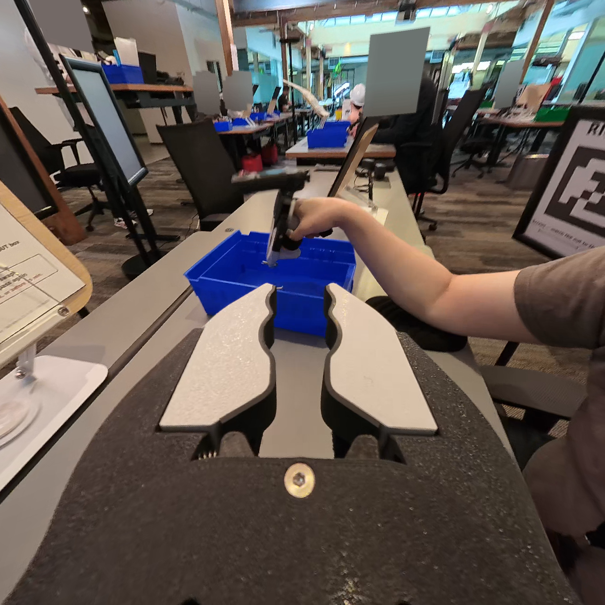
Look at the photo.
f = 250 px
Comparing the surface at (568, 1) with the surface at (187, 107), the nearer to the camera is the surface at (187, 107).
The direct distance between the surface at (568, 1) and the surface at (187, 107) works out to 687.9 centimeters.
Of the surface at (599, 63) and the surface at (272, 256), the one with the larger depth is the surface at (599, 63).
